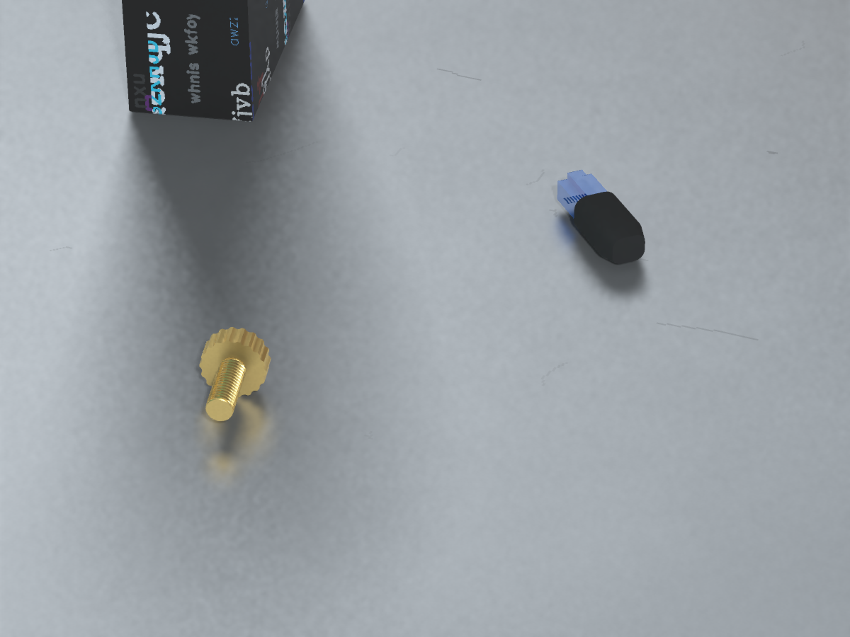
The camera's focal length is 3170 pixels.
Between pixel (403, 623) and pixel (415, 101), the one that comes first in depth is pixel (403, 623).
Between the bolt @ (232, 369) and pixel (120, 32), the one that comes first in depth is the bolt @ (232, 369).
Between pixel (115, 50) and pixel (790, 569), the one that comes first in depth is pixel (790, 569).
The plug @ (601, 218) and pixel (81, 53) sit about 8in from each other.
The z-distance from the camera to the plug @ (601, 218) is 38in.
